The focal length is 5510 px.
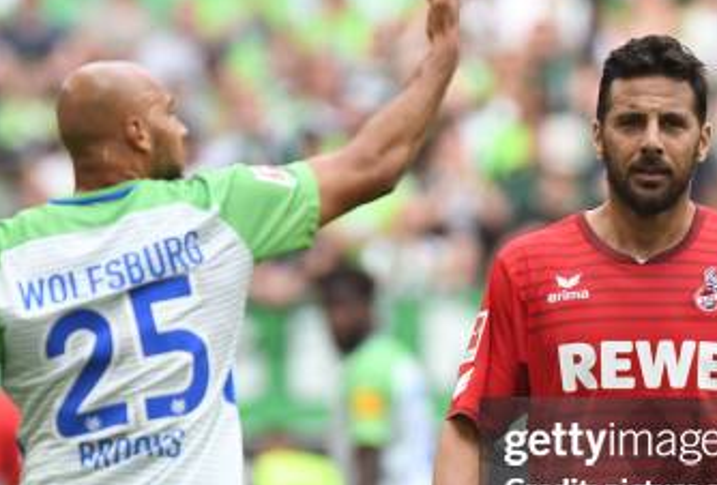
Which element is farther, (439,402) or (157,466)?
(439,402)

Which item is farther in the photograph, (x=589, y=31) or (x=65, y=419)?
(x=589, y=31)

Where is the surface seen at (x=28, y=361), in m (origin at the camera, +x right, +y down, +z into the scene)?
(-0.83, 0.30, 13.84)

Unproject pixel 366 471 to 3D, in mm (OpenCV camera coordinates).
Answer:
(33, 997, 24005)

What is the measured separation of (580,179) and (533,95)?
184cm

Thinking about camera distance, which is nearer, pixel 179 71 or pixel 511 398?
pixel 511 398

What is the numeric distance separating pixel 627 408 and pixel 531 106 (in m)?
24.0

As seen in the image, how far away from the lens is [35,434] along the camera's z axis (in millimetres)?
13933

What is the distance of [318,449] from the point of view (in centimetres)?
2518

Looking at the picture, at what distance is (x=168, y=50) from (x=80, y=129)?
916 inches

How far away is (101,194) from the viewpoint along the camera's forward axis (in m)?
14.0

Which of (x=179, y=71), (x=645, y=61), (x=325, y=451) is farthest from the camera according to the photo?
(x=179, y=71)

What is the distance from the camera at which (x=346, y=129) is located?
35.8 metres

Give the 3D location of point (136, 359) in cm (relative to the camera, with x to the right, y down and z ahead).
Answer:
(-56, 29, 1377)

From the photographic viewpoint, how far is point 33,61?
3661cm

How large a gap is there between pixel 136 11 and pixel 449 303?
447 inches

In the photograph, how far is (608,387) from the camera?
1268cm

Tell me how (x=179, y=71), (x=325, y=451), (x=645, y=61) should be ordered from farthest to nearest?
(x=179, y=71), (x=325, y=451), (x=645, y=61)

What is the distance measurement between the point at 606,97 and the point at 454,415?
827mm

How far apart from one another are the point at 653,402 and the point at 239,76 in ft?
79.7

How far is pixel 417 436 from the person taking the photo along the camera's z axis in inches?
962

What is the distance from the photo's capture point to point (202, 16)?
37.9 m

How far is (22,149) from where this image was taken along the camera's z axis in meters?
35.4
